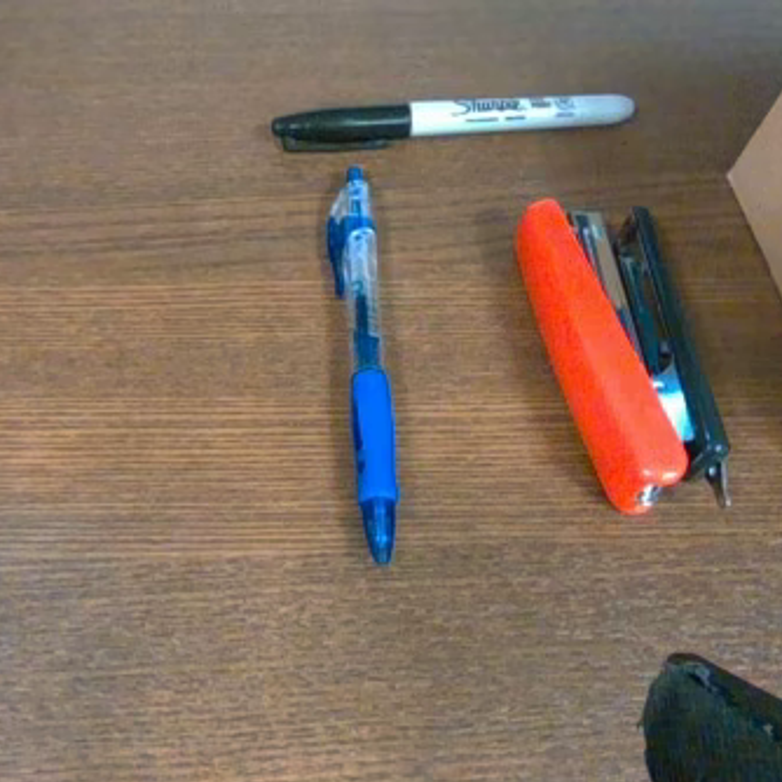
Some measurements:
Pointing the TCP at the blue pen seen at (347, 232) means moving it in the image up.
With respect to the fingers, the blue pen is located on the right.
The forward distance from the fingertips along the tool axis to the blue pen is 183 mm.
